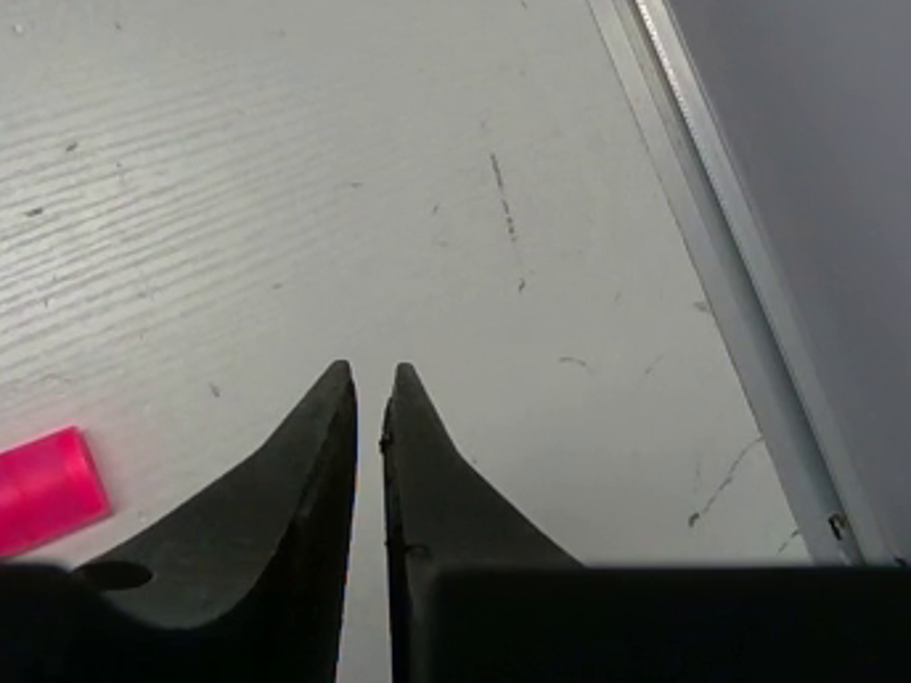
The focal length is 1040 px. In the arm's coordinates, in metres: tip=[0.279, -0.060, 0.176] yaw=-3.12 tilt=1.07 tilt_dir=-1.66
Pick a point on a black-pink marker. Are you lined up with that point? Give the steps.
Black-pink marker: at (3, 493)
Going straight down, the gripper lands at: (281, 420)
Gap right in the image ≈ -0.074 m
Gap up in the image ≈ -0.020 m
Image right, in the arm's axes = (cos(yaw), sin(yaw)) = (cos(-3.12), sin(-3.12)) = (-1.000, -0.022)
Image up, in the arm's axes = (-sin(yaw), cos(yaw)) = (0.022, -1.000)
Move = gap right * image right + gap up * image up = -0.074 * (-1.000, -0.022) + (-0.020) * (0.022, -1.000) = (0.074, 0.022) m
Goal = tip + move = (0.279, -0.060) + (0.074, 0.022) = (0.353, -0.038) m
Length of the move = sqrt(0.074^2 + 0.022^2) = 0.077 m
Lined up (within 0.02 m)? 0.077 >= 0.02, so no
